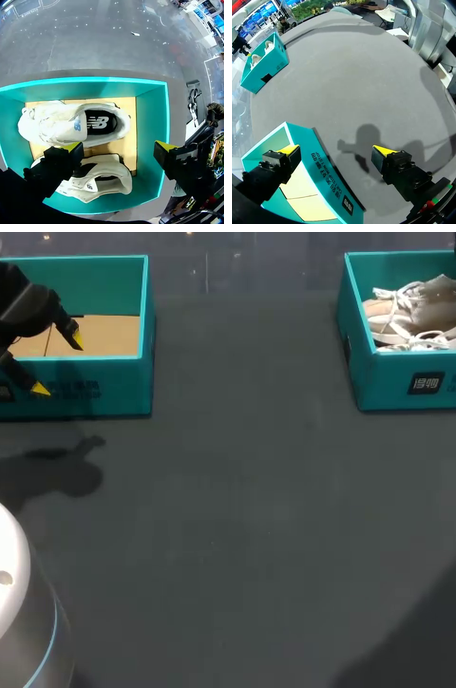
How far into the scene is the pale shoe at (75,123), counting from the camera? approx. 17.7 cm
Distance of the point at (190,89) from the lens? approx. 140.7 cm
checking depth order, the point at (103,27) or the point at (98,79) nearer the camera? the point at (98,79)
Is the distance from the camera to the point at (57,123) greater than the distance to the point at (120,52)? no
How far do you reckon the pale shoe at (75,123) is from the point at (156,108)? approx. 17.0 cm
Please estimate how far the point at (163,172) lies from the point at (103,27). approx. 163.5 cm
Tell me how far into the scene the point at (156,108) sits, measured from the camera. approx. 20.3 cm
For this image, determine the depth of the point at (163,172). approx. 17.4 cm
